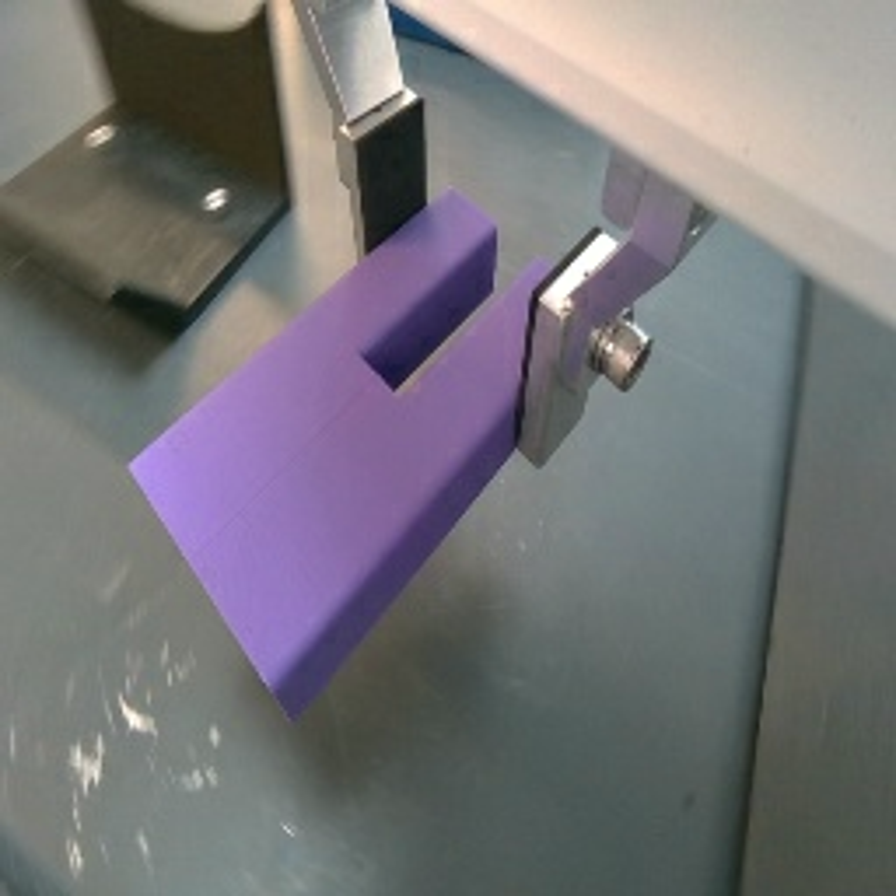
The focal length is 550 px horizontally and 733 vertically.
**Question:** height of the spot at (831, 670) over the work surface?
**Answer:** It's 2.3 cm up.

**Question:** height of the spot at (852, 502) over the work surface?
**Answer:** Its height is 2.4 cm.

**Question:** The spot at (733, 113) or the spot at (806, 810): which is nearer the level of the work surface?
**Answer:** The spot at (806, 810) is lower.

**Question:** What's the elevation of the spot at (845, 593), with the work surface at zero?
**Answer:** Its height is 2.4 cm.

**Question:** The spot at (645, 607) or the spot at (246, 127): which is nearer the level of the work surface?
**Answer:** It's the spot at (645, 607).

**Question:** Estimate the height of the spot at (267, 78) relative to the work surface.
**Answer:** It's 5.2 cm up.

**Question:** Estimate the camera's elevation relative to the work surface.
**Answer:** The camera is at 17.9 cm.

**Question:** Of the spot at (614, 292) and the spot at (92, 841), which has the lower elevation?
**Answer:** It's the spot at (92, 841).

